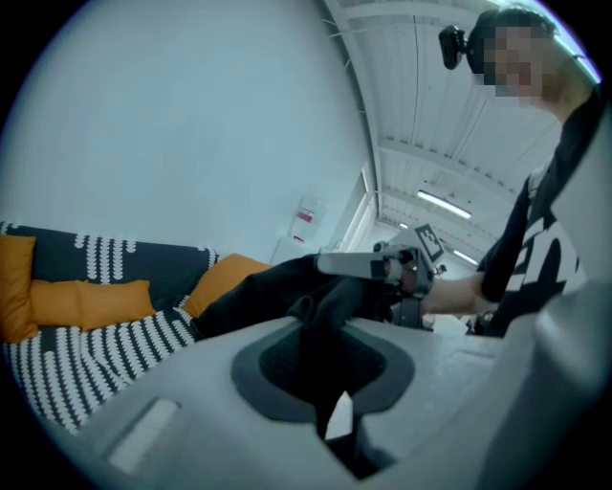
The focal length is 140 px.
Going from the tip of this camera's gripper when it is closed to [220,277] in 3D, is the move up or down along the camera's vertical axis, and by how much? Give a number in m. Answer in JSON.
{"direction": "down", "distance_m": 0.150}

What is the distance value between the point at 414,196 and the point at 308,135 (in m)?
4.014

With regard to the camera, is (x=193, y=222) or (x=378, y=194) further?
(x=378, y=194)

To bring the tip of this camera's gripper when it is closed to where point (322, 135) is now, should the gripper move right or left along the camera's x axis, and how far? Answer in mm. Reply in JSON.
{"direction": "right", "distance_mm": 124}

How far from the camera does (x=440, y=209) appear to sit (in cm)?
336.0

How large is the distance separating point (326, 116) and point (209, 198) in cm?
148.9

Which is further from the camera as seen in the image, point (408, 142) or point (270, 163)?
point (408, 142)

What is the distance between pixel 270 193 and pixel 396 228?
5821mm

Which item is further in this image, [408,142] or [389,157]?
[389,157]

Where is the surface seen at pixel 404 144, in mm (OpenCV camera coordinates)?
(1743, -1850, 2090)

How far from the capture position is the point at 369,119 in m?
1.780

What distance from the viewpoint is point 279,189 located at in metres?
1.284

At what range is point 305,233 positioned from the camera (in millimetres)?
1568

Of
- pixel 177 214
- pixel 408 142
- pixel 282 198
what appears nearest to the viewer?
pixel 177 214

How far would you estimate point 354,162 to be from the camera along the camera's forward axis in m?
2.330

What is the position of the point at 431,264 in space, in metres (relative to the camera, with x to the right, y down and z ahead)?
(0.186, 0.033, 0.184)

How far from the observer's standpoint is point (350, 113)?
159.6cm

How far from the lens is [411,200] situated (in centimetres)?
381.4

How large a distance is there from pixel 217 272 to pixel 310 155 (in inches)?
55.13

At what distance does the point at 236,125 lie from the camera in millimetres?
720

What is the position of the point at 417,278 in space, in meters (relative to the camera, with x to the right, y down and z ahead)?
(0.151, 0.049, 0.176)

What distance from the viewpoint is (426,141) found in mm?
1752

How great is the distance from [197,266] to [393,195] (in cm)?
494.9

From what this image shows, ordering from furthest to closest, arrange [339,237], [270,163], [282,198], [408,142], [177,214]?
[339,237]
[408,142]
[282,198]
[270,163]
[177,214]

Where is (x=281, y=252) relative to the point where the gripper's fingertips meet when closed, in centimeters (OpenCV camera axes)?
(-33.6, 4.4, 148.0)

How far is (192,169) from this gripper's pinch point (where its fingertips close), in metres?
0.999

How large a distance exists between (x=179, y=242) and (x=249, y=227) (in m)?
0.558
